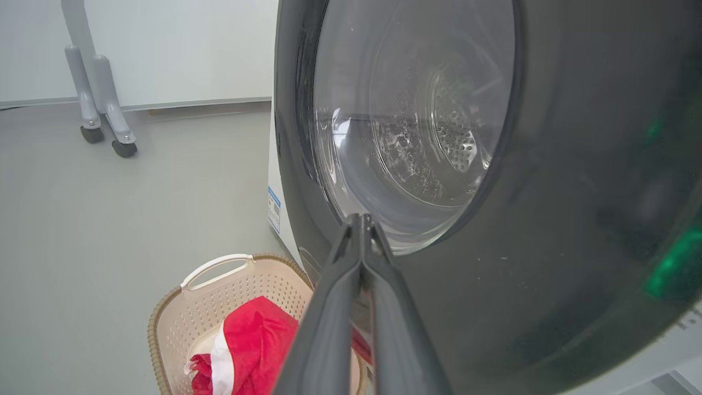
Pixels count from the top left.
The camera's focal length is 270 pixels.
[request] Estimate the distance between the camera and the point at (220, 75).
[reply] Somewhere near 91.8 centimetres.
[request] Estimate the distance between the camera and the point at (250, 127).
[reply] Somewhere near 104.4 centimetres.
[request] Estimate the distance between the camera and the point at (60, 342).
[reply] Somewhere near 40.4 centimetres.
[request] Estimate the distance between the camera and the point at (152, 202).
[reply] Somewhere near 66.5 centimetres.
